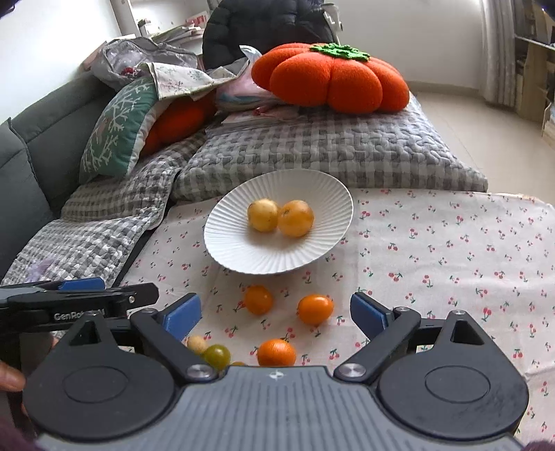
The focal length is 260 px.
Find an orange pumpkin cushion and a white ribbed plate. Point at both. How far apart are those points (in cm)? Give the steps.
Orange pumpkin cushion: pixel (330, 78), depth ~ 42.1 cm
White ribbed plate: pixel (243, 250), depth ~ 34.9 cm
Gap in the image plane ~ 35.4 cm
Depth gap = 42.1 - 34.9 = 7.2 cm
Distance = sqrt(gap in the image plane**2 + depth gap**2) = sqrt(35.4**2 + 7.2**2) = 36.1 cm
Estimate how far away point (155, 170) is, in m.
0.505
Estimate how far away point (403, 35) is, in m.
1.451
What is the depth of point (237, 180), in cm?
46.6
